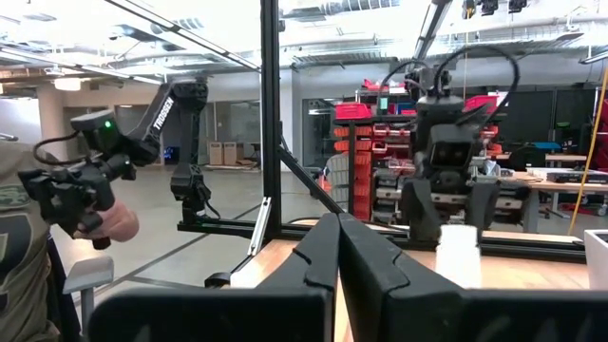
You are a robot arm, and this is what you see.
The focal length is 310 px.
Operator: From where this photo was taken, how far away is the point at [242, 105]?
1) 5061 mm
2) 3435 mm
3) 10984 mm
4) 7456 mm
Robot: 1)
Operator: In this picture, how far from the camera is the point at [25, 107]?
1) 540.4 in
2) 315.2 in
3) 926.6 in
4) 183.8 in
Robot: 4)
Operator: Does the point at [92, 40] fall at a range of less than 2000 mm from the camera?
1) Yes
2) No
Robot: 2)
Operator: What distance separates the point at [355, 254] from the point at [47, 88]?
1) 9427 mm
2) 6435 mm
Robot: 2)
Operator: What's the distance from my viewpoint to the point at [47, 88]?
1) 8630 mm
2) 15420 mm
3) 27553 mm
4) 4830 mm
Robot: 4)
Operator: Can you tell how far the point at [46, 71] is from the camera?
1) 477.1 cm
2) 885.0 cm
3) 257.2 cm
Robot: 1)
